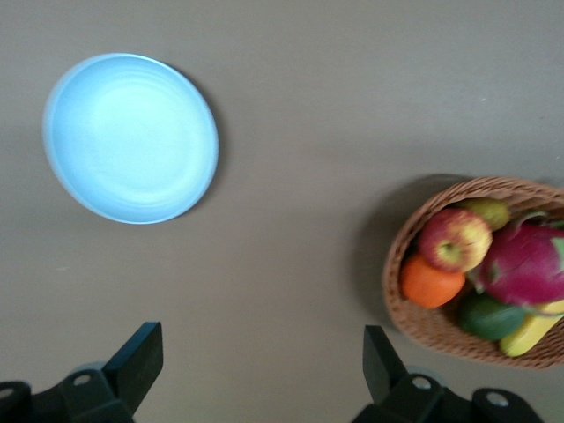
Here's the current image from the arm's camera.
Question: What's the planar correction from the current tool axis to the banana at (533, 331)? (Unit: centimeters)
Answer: Right 33.6 cm, down 11.5 cm

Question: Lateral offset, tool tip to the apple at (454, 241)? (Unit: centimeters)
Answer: Right 19.2 cm

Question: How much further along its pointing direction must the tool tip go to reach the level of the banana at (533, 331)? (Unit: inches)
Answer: 10.7 in

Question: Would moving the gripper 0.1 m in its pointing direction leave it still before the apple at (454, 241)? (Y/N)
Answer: Y

